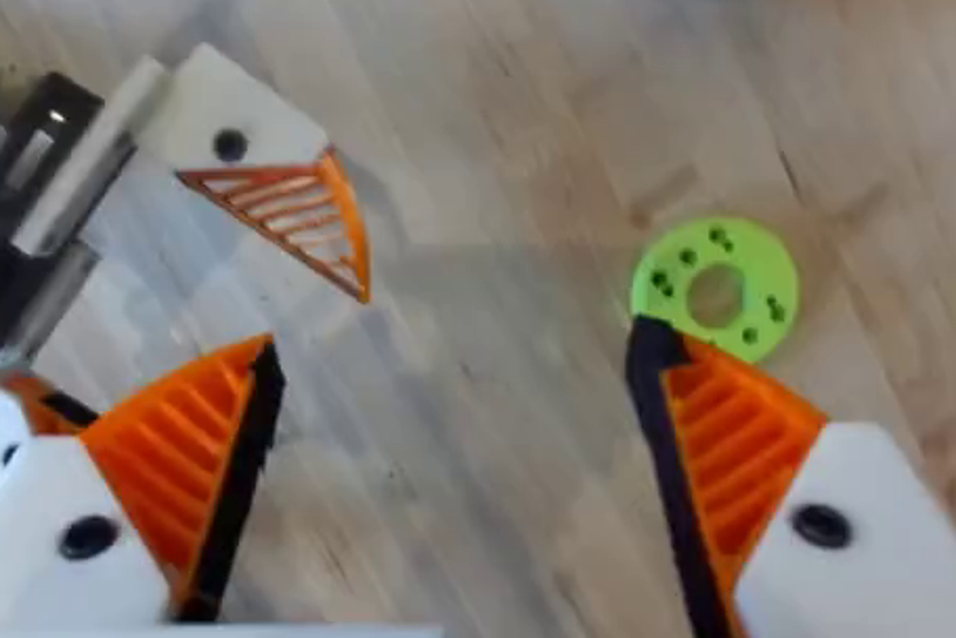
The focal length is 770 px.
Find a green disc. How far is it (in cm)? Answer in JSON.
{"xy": [713, 240], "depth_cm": 43.2}
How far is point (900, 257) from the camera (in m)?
0.446
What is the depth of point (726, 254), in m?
0.428
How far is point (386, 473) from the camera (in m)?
0.452
